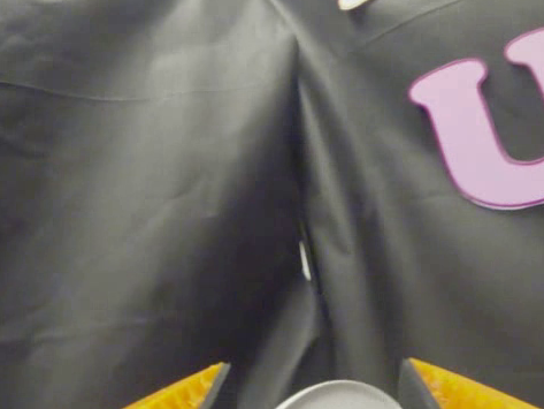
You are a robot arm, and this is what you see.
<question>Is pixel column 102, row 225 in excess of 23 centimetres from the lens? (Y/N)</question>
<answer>Y</answer>
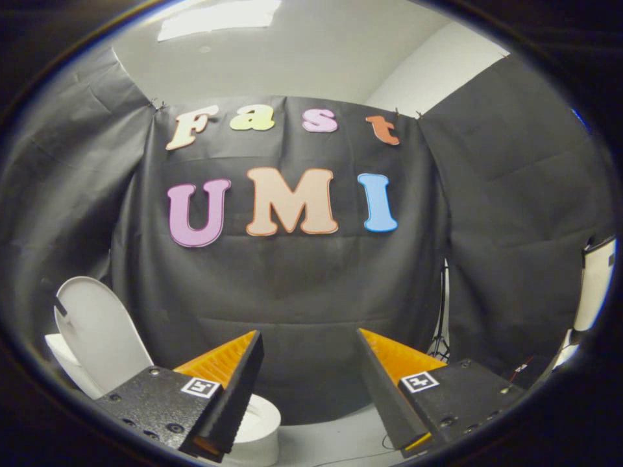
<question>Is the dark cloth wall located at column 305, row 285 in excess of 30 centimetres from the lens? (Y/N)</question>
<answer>Y</answer>
